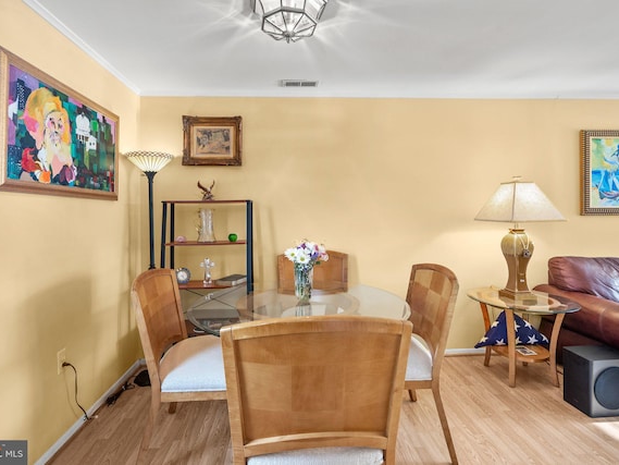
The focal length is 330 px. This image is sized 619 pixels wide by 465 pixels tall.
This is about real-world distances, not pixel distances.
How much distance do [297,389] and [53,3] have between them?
2.21m

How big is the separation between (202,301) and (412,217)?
1959 millimetres

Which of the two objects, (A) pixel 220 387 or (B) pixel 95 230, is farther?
(B) pixel 95 230

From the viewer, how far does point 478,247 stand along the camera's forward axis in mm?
3085

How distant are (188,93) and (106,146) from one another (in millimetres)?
917

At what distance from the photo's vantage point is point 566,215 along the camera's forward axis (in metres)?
3.11

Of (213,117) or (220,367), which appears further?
(213,117)

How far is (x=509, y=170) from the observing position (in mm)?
3074

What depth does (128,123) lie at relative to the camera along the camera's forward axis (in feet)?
8.79

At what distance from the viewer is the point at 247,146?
291 centimetres

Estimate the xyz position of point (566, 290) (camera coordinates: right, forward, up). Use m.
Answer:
(2.13, 2.81, -0.48)

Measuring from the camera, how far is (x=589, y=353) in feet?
7.23

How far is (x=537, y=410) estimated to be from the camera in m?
2.21

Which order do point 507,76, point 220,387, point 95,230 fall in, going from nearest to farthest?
1. point 220,387
2. point 95,230
3. point 507,76

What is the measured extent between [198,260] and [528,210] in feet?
8.82

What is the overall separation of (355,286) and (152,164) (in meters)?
1.82

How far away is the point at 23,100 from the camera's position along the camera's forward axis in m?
1.55

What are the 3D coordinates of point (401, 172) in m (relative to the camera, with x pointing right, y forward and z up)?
(0.83, 3.02, 0.54)

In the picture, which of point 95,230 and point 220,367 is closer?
point 220,367

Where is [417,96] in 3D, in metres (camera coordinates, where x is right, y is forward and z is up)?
(0.96, 3.00, 1.22)

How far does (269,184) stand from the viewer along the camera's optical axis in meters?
2.93

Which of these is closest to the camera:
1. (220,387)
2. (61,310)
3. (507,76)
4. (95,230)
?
(220,387)

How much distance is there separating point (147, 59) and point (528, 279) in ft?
12.0
